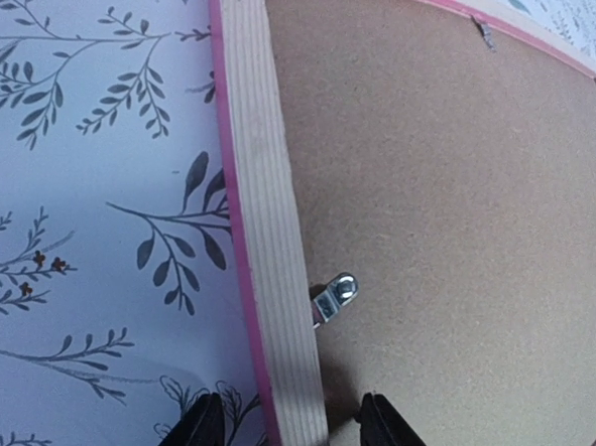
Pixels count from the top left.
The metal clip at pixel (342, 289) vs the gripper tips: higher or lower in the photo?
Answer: higher
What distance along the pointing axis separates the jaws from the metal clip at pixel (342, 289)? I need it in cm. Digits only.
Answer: 2.7
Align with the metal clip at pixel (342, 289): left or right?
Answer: right
